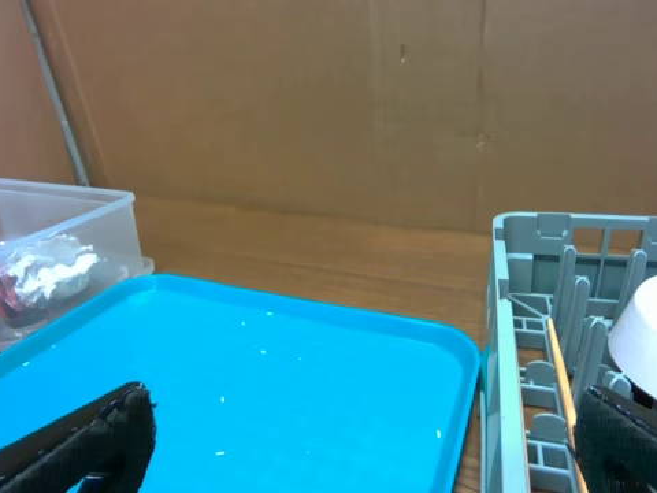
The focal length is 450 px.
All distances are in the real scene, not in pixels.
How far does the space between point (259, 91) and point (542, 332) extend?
0.537 m

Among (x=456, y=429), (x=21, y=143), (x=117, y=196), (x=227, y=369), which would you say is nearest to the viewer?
(x=456, y=429)

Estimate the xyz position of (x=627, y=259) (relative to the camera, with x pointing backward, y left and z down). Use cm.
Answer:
(-38.5, -27.5, 1.2)

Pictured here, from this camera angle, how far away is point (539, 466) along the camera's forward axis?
0.849 ft

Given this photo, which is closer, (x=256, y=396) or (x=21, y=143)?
(x=256, y=396)

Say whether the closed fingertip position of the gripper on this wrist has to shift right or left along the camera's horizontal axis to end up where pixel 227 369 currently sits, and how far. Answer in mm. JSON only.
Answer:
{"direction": "left", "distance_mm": 94}

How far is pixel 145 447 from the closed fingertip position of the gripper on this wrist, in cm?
4.6

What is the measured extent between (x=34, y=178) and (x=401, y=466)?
1028 mm

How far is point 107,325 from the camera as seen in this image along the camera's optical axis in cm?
48.0

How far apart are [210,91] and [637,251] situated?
2.133 feet

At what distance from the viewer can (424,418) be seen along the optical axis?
0.324m

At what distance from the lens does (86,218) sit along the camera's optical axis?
488mm

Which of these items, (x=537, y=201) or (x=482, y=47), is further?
(x=537, y=201)

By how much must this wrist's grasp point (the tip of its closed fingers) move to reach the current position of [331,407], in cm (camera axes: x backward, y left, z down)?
(-24.9, 0.4, 9.0)

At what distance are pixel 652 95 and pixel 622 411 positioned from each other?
529 mm

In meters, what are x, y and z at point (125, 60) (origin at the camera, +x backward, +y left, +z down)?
(-0.819, 0.362, -0.332)

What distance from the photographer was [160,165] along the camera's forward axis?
88.4cm

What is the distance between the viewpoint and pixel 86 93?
918mm

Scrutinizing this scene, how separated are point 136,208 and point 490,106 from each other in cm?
64.5

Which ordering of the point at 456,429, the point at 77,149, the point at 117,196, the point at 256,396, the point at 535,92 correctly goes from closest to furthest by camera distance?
1. the point at 456,429
2. the point at 256,396
3. the point at 535,92
4. the point at 117,196
5. the point at 77,149

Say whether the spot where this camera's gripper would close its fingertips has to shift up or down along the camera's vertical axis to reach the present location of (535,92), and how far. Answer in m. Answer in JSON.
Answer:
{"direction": "up", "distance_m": 0.219}

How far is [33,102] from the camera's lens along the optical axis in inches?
38.26

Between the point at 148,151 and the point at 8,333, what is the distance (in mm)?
510

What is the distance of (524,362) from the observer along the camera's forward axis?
36.8 cm

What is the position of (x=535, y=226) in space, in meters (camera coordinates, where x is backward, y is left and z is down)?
(-0.404, -0.196, -0.019)

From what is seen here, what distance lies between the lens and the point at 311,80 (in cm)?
64.2
